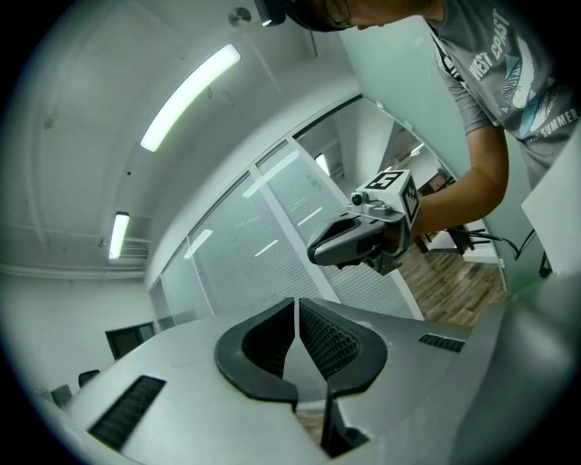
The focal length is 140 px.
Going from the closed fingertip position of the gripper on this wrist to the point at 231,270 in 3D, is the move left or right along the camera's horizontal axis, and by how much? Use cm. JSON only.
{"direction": "left", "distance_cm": 63.9}

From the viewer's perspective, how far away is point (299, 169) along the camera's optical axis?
1.16m

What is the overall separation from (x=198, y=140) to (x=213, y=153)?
467mm

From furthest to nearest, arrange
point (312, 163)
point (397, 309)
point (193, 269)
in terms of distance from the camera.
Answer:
point (193, 269)
point (312, 163)
point (397, 309)

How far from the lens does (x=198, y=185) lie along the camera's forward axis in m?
1.64

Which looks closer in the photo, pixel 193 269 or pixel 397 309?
pixel 397 309

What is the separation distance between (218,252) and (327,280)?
1.17 meters

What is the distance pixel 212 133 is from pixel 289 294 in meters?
2.23

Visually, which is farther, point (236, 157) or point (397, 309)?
point (236, 157)

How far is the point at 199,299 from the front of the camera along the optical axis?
1.48m

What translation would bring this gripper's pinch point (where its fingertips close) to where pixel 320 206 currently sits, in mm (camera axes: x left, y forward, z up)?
(-210, 946, 250)

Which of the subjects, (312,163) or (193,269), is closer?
(312,163)

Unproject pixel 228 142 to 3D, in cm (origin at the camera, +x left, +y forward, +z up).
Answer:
(81.6, 147.6, 114.3)

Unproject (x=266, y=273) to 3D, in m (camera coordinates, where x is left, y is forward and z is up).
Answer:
(0.227, 1.163, -0.372)

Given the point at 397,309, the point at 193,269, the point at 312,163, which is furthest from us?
the point at 193,269

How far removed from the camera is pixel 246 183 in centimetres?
135.3

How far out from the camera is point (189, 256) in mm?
1611

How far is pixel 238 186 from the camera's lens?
1391 mm

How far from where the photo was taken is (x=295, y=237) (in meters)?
1.09

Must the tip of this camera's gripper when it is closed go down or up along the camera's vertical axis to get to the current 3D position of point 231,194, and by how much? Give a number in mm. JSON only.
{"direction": "up", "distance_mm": 459}

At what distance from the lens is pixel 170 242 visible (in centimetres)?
183.6

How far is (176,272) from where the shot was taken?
172.9 cm

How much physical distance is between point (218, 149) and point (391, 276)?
2.29 meters

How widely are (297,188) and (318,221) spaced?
343 millimetres

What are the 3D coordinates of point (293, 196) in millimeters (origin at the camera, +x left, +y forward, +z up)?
(-12, 1144, 298)

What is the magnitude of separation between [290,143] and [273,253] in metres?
1.07

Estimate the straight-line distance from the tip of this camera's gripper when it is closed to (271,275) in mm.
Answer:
1100
